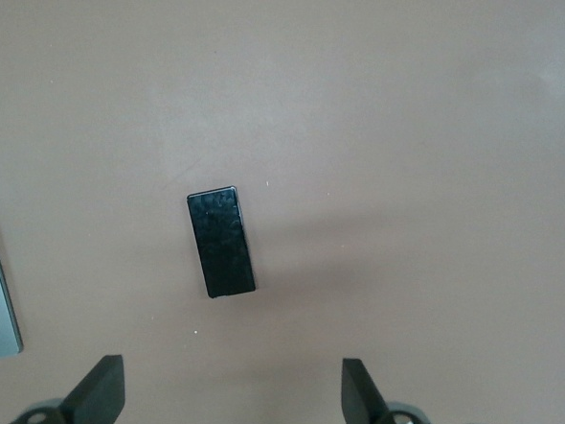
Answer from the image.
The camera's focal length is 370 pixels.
Prompt: pointing at the phone @ 214,210: required horizontal and vertical move
Measure in inches. Answer in JSON. Count left and up as positive.
Response: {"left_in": 2.0, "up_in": 1.8}

Prompt: What is the depth gap between the gripper fingertips and the phone @ 214,210, along the approach direction only (inches)? Answer in JSON.
Response: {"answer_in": 15.0}

